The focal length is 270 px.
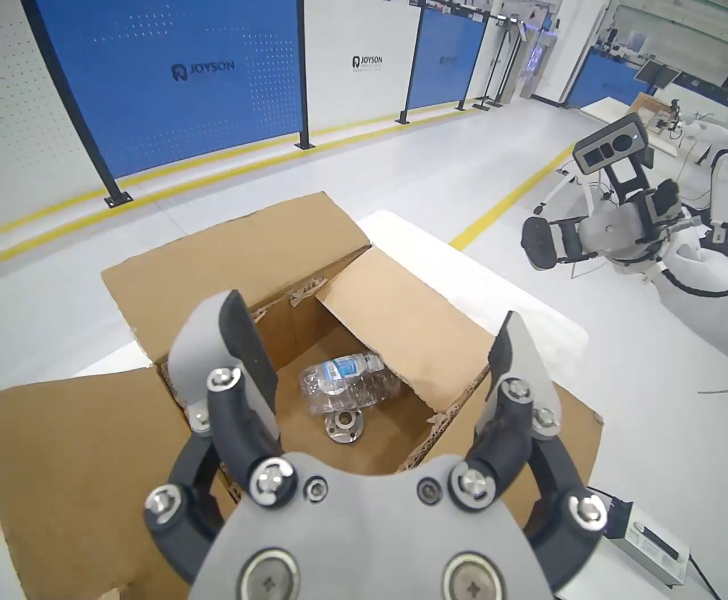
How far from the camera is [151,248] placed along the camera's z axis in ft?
4.64

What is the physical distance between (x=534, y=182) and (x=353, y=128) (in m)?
1.81

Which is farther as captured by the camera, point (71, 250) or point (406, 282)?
point (71, 250)

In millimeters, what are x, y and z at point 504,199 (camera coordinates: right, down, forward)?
(1105, -825, 2207)

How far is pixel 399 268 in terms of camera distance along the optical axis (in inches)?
15.49

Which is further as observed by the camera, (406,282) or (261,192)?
(261,192)

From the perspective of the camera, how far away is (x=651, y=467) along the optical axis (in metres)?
1.00

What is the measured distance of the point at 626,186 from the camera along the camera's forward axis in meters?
0.30

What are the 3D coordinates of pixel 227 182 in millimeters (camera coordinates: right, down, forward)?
(-1011, -836, 1891)

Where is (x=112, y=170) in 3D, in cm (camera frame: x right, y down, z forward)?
(-156.0, -78.2, 154.0)

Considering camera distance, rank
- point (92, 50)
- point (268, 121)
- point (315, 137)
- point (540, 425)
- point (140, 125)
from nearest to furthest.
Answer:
point (540, 425), point (92, 50), point (140, 125), point (268, 121), point (315, 137)

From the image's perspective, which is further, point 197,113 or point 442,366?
point 197,113

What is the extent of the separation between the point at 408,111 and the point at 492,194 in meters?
1.62

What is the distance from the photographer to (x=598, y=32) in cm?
387.8

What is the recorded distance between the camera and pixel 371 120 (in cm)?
273.6

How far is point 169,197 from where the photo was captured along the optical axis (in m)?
1.71

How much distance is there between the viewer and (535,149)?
3.12 metres

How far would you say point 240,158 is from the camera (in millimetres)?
2077

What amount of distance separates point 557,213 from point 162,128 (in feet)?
9.44

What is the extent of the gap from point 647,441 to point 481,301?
1236 millimetres

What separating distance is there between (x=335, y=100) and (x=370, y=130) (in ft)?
1.73

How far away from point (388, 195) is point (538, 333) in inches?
67.91

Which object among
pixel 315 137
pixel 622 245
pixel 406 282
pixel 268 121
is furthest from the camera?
pixel 315 137
